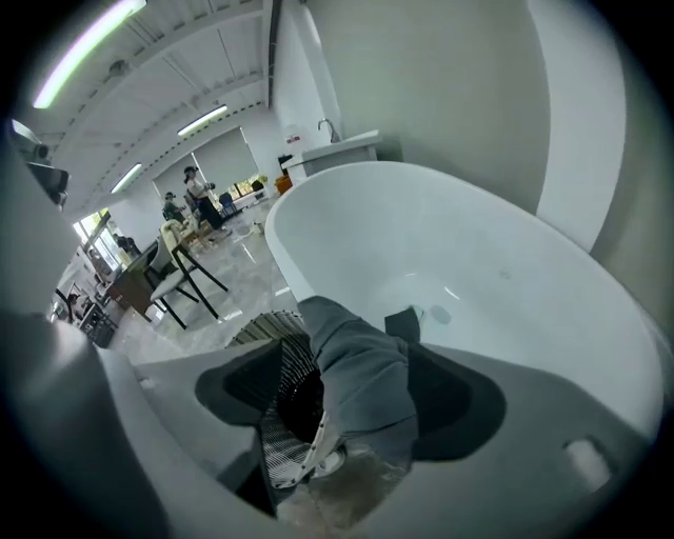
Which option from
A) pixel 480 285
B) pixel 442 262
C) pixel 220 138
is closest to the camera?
pixel 480 285

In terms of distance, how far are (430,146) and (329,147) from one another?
0.548 meters

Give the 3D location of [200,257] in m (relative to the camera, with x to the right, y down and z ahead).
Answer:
(-2.747, -0.145, 2.573)

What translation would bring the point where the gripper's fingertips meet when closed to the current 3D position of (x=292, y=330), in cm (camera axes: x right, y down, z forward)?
(-17.0, 19.4, 45.6)

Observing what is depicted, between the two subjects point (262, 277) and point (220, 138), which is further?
point (220, 138)

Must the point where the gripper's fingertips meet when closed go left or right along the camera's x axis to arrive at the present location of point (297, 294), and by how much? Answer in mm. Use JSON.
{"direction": "left", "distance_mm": 64}

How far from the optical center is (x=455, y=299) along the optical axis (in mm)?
591

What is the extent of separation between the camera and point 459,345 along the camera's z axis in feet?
1.573

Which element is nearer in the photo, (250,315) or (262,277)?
(250,315)

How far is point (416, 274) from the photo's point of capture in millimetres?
740

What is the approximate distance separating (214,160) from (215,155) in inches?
6.57

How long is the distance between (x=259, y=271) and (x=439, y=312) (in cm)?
154.8

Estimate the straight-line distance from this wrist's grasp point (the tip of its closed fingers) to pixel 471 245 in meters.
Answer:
0.644

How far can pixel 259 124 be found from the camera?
11.620 feet

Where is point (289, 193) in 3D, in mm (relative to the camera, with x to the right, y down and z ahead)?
(-199, -285, 587)

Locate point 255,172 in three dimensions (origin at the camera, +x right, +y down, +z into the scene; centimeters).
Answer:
(-273.7, -303.5, 443.0)

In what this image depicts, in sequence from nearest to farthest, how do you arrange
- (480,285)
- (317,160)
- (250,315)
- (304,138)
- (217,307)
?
(480,285) → (317,160) → (250,315) → (217,307) → (304,138)

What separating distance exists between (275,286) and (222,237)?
2820mm

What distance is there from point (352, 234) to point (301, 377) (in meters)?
0.717

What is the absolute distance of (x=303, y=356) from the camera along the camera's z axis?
0.620m

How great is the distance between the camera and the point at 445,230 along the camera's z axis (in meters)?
0.569

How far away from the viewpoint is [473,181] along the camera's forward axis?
0.558 m

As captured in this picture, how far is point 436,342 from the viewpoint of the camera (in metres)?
0.521

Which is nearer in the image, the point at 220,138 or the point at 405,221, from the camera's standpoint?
the point at 405,221

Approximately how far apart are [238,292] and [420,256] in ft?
4.945

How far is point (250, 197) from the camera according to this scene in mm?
4818

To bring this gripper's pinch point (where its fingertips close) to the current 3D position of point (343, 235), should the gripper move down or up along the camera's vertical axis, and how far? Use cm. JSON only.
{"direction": "up", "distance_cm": 18.7}
